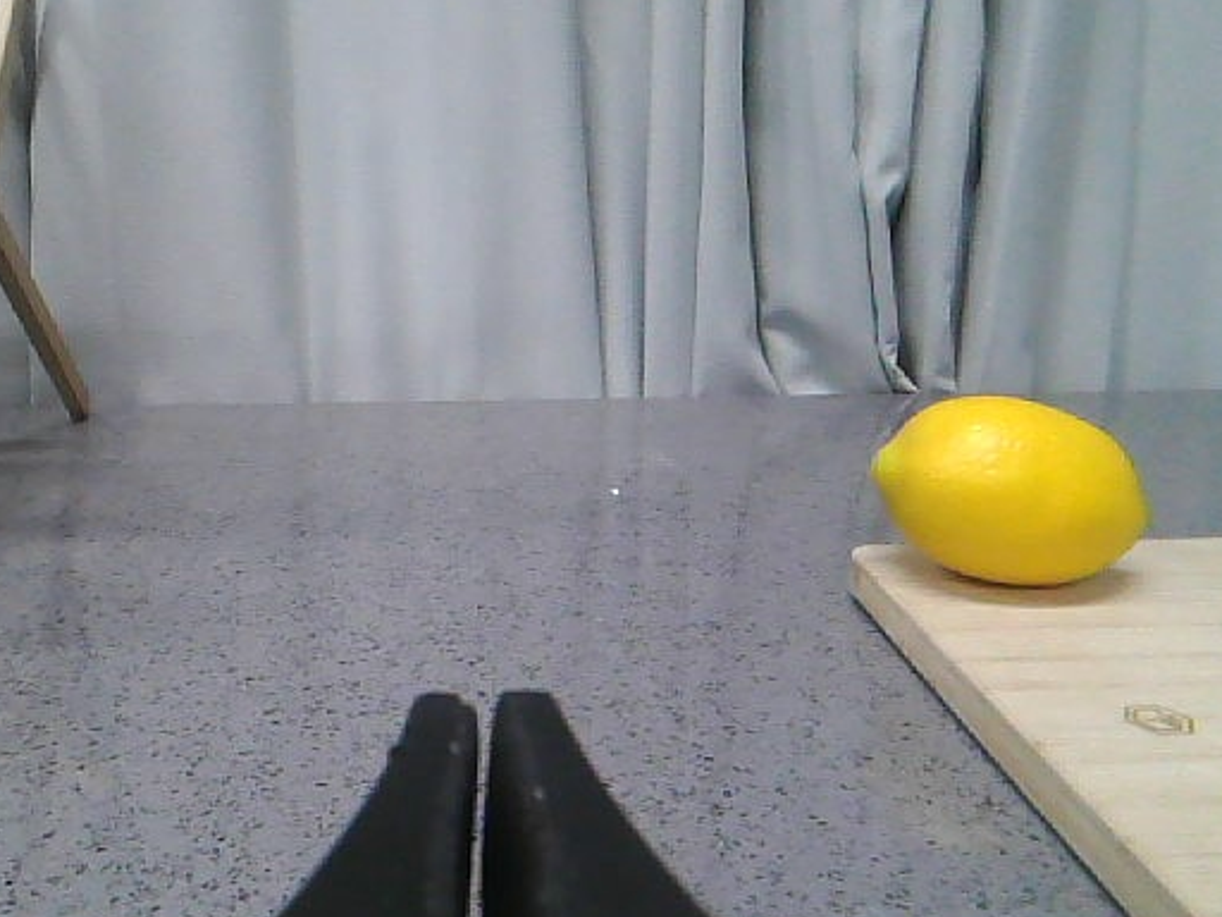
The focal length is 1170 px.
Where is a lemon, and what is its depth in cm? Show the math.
Pixel: (1013, 490)
Edges: (1009, 397), (1009, 583)
Size in the image = 583 - 397 = 186 px
Physical size ~ 6.3 cm
Distance = focal length * physical size / size in the image = 1170 * 6.3 / 186 = 39.6 cm
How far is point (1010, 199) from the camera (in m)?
0.74
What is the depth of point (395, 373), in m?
0.78
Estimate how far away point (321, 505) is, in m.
0.57
